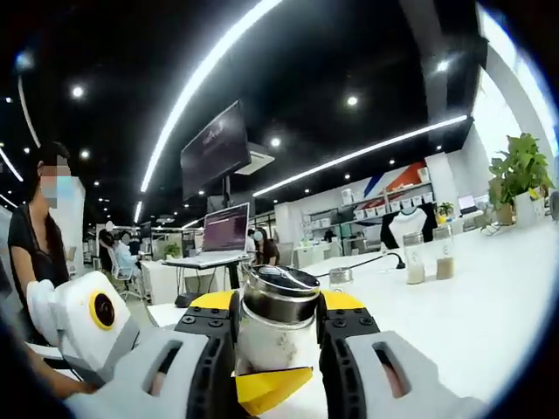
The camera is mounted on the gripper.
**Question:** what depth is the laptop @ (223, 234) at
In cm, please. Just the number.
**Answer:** 87.9

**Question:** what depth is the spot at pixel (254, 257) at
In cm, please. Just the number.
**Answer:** 259.5

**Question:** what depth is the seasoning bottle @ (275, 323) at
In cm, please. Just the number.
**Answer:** 10.2

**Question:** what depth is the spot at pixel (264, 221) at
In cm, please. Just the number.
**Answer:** 624.9

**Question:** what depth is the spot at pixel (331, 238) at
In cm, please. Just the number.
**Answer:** 545.5

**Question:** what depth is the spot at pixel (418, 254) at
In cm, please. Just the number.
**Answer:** 32.1

